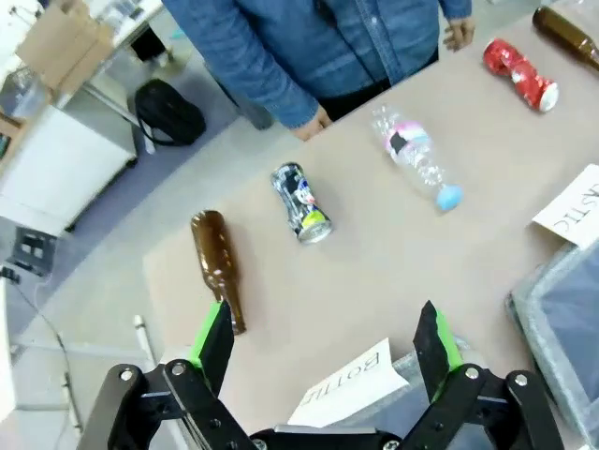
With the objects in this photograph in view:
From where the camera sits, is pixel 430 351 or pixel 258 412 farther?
pixel 258 412

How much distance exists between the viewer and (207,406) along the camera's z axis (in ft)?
0.257

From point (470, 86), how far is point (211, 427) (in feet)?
1.589

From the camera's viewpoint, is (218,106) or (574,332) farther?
(218,106)

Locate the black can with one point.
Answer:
(301, 202)

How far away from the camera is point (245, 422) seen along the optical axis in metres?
0.423

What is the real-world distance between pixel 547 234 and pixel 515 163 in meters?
0.094

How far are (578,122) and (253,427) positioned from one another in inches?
23.62

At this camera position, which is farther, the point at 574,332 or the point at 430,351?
the point at 574,332

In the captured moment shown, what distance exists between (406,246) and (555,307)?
187 millimetres

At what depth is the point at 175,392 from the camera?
83mm

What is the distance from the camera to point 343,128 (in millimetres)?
476

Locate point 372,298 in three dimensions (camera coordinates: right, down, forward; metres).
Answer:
(0.079, 0.067, 0.390)

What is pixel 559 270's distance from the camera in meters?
0.279

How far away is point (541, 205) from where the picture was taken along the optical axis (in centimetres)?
32.4

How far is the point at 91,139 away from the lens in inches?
64.81

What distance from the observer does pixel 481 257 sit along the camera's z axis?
1.134ft

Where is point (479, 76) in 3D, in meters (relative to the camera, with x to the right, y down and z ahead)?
(0.244, -0.232, 0.394)
